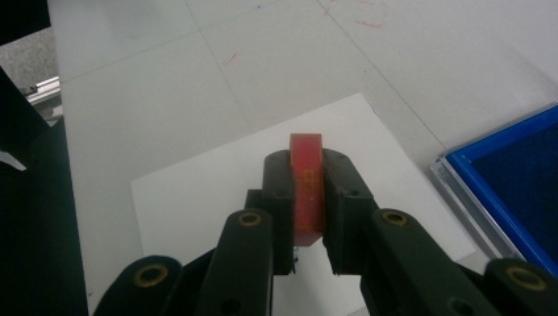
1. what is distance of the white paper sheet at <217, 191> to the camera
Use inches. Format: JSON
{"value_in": 6.2}
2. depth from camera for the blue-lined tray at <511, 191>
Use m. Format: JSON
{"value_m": 0.130}
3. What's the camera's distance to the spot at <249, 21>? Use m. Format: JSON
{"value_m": 0.216}
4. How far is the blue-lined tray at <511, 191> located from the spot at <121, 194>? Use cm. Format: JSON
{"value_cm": 19.8}
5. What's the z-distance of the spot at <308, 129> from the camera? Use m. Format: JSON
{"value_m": 0.170}
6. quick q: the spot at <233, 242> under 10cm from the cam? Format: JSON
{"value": true}
